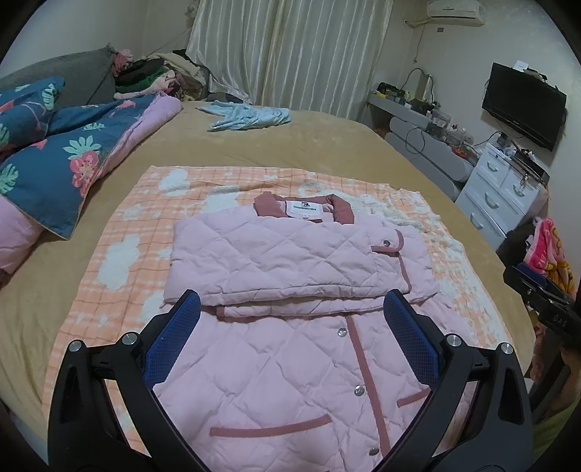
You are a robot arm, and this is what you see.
Input: From the camera's point of view, is the spot at <273, 171> or the spot at <428, 343> farther away?
A: the spot at <428, 343>
B: the spot at <273, 171>
Output: B
Input: How far off is the spot at <473, 203> from whoever took this picture?
A: 388.5 centimetres
B: 215.0 centimetres
C: 119.0 centimetres
Output: C
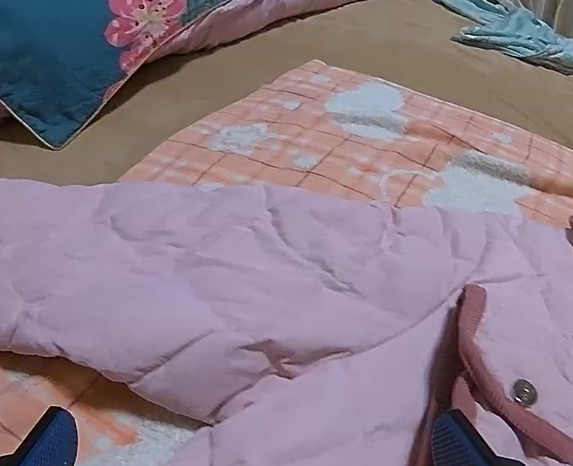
Input: From the camera's point of view, is the spot at <500, 418> or the spot at <410, 157> farther away?
A: the spot at <500, 418>
B: the spot at <410, 157>
Output: B
Input: How far off is the spot at <506, 441> from whoever took this picture?
A: 7.5 centimetres
B: 15.0 centimetres
Output: B
